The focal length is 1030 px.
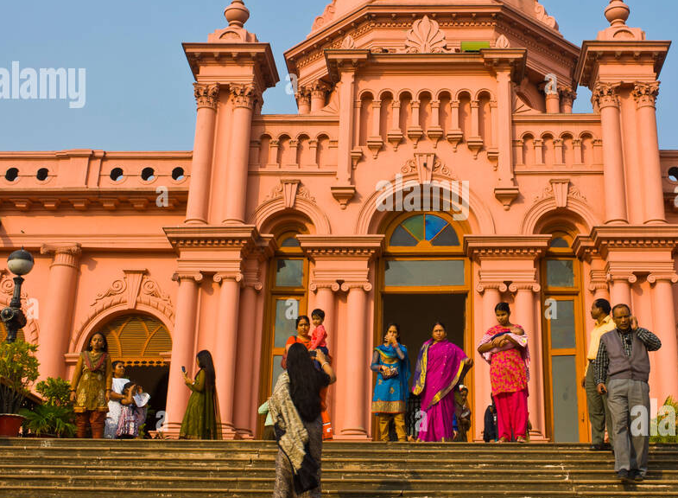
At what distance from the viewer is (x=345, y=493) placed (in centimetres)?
1139

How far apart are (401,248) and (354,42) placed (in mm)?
7421

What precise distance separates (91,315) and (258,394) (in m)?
4.77

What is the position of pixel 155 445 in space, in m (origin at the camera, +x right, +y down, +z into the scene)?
(-2.38, 2.55, 13.59)

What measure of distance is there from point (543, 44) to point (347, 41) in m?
6.34

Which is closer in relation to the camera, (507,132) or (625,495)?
(625,495)

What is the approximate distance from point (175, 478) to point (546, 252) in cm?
1114

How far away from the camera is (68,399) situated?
54.0 feet

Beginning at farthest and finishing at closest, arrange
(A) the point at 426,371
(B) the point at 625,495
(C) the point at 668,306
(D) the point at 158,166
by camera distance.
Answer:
(D) the point at 158,166, (C) the point at 668,306, (A) the point at 426,371, (B) the point at 625,495

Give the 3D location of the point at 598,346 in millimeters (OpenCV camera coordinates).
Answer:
(3127, 1175, 12198)

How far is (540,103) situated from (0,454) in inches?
705

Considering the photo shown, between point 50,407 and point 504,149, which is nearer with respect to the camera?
point 50,407

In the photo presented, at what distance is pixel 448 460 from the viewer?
1273 cm

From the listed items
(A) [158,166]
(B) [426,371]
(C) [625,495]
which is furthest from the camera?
(A) [158,166]

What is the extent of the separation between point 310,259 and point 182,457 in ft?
28.1

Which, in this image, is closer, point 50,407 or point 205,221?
point 50,407

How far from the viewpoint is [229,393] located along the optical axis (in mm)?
19876

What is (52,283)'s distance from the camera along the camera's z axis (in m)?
23.0

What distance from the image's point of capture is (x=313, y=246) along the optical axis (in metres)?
20.7

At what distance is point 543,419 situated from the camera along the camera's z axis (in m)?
19.5

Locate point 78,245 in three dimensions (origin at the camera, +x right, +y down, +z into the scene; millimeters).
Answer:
(-5766, -90, 23312)

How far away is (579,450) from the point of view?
42.3 ft

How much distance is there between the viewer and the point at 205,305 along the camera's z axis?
20.7 metres
